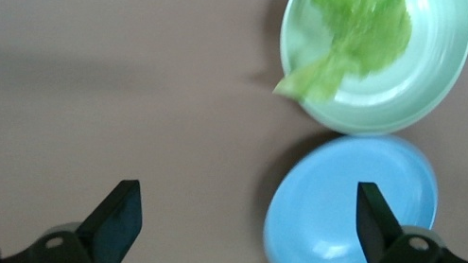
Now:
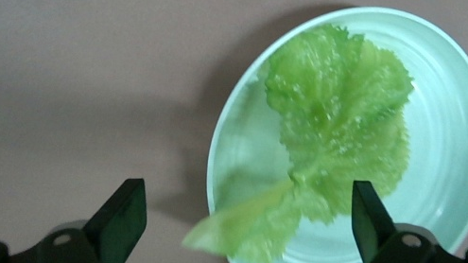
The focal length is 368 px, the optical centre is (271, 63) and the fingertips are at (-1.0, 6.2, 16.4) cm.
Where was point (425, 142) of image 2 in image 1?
[424, 19]
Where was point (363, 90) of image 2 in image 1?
out of view
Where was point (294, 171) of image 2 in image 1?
[335, 46]
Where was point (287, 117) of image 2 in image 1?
[326, 12]
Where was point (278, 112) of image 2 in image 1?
[319, 9]
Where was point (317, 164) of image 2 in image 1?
[348, 40]
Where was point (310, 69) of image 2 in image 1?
out of view
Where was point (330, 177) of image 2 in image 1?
[359, 48]
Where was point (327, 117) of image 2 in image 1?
[351, 9]
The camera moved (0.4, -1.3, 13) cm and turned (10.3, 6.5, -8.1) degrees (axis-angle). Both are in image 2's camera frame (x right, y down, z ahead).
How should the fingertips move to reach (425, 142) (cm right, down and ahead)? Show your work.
In image 1: (424, 19)
Lens distortion: small
With the camera's turn undone = (424, 19) rotated by (-10.3, -6.5, 8.1) degrees = (377, 104)
Parallax in x = 377 − 425 = -48 px
Pixels from centre = 377 − 271 = 106 px
Depth = (focal length × move right − pixels from centre × move ahead) ÷ parallax = (368 × 0.4 − 106 × 13) ÷ (-48) = (147.2 − 1378) ÷ (-48) = -1230.8 ÷ (-48) = 25.6 cm
Right of the camera = (x − centre x) × depth ÷ focal length = (425 − 271) × 25.6 ÷ 368 = 10.7 cm
Down from the camera = (y − centre y) × depth ÷ focal length = (142 − 63) × 25.6 ÷ 368 = 5.5 cm
Offset = (right, down, depth) − fingertips = (10.7, 5.5, 25.6) − (-1.0, 6.2, 16.4) = (11.7, -0.7, 9.2) cm
Between the fingers? no
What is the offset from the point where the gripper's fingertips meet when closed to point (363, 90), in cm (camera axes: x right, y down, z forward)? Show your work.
In image 1: out of view, so can't triangulate
Depth by eye ≈ 23.0 cm
Right of the camera = (x − centre x) × depth ÷ focal length = (363 − 271) × 23.0 ÷ 368 = 5.8 cm
Down from the camera = (y − centre y) × depth ÷ focal length = (90 − 63) × 23.0 ÷ 368 = 1.7 cm
Offset = (right, down, depth) − fingertips = (5.8, 1.7, 23.0) − (-1.0, 6.2, 16.4) = (6.8, -4.5, 6.6) cm
Between the fingers? no
